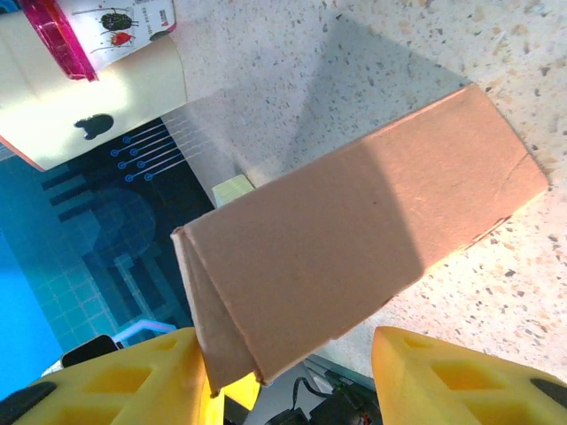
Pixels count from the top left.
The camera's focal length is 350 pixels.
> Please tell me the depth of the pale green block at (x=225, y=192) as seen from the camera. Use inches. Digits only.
15
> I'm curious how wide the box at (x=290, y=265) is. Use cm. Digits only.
4
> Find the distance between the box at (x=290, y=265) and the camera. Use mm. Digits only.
82
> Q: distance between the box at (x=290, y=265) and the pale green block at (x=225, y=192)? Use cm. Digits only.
32
